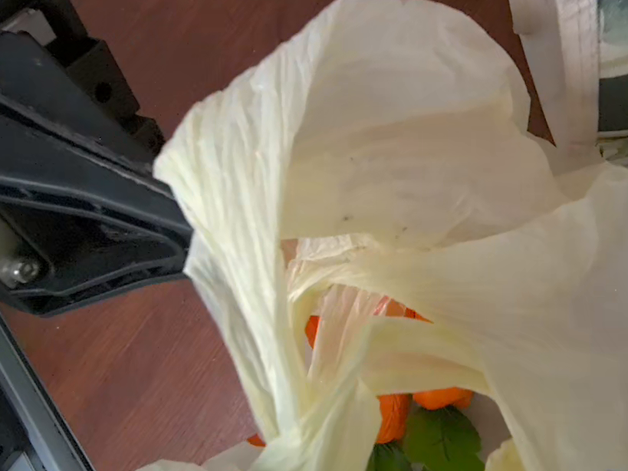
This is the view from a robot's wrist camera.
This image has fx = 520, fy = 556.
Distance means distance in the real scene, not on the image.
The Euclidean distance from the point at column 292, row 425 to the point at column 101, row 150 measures 7.9 centimeters.
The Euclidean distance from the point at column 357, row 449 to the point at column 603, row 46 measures 15.3 centimeters.
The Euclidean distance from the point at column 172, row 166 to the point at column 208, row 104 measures 1.4 centimeters.
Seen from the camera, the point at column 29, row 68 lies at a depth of 15.2 centimeters.
